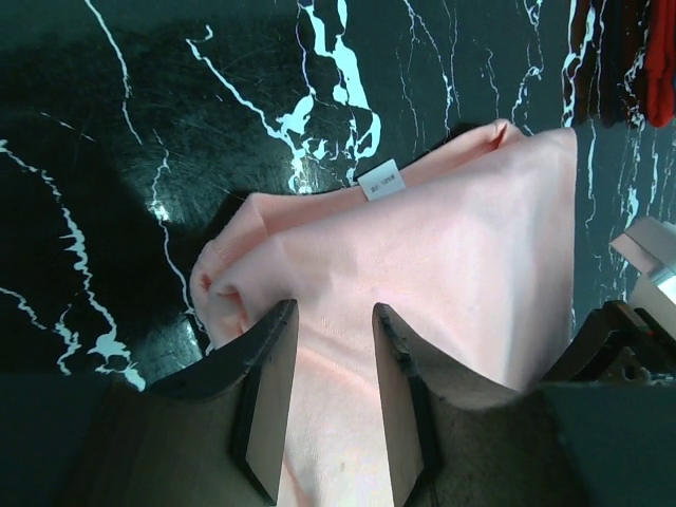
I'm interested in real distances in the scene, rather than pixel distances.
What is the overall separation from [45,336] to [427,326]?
15.6cm

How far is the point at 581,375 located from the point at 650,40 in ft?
0.962

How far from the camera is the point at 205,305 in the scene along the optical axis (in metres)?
0.150

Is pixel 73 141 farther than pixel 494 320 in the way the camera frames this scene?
No

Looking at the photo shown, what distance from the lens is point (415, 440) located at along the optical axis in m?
0.071

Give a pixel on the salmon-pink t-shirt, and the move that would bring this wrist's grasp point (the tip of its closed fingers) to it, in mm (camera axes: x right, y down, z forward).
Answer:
(465, 276), offset (64, -10, 55)

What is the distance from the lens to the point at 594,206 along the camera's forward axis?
0.345 meters

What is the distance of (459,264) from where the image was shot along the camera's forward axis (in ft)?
0.653

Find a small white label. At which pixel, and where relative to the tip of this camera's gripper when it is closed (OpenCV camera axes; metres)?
(380, 181), offset (0.021, -0.055, 0.045)

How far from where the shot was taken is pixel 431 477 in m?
0.066

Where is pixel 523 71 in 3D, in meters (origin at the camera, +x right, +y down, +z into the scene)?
(0.112, -0.113, 0.248)

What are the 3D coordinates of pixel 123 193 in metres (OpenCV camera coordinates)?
(-0.070, -0.021, 0.133)

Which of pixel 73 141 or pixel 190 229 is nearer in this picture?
pixel 73 141

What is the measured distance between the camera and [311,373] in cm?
16.7

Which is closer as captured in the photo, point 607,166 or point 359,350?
point 359,350

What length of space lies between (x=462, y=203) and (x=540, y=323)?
4.69 inches

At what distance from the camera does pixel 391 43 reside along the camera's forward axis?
0.185 m

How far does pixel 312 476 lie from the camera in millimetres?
173
